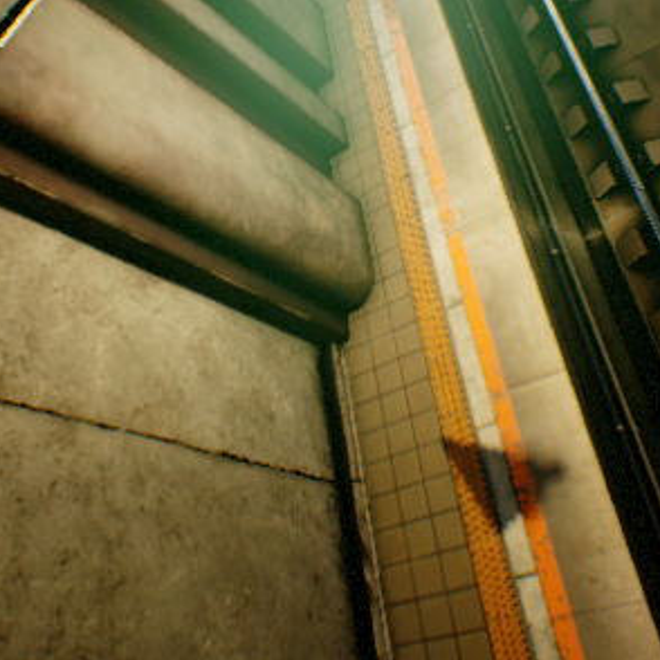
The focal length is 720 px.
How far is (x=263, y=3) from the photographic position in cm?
943

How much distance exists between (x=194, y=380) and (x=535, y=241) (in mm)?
4249

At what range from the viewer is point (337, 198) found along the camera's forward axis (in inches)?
352

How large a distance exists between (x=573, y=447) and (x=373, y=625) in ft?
8.59

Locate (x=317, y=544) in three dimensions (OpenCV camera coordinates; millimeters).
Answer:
(-141, 2045, 7561)

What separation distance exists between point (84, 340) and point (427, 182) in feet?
15.7

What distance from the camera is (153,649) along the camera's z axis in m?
5.59

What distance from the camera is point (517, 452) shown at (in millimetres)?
7331

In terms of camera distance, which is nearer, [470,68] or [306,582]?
[306,582]

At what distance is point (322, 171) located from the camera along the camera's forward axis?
9727 millimetres

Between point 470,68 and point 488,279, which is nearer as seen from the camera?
point 488,279

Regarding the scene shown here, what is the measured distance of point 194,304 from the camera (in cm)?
728

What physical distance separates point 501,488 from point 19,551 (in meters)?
4.38

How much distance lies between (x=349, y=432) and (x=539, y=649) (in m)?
2.81

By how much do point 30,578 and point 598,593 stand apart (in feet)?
15.0

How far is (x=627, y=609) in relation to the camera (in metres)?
6.44

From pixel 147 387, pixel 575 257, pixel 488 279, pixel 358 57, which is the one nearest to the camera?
pixel 147 387

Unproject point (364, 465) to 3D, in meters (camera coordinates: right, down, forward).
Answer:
(0.37, 1.43, 8.35)

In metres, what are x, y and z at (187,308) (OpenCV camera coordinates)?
(-1.43, -0.25, 7.17)

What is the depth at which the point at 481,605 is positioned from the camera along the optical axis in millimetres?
7172

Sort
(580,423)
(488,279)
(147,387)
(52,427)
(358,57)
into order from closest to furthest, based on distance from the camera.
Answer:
1. (52,427)
2. (147,387)
3. (580,423)
4. (488,279)
5. (358,57)

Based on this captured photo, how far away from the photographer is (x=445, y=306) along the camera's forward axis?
8.25 m
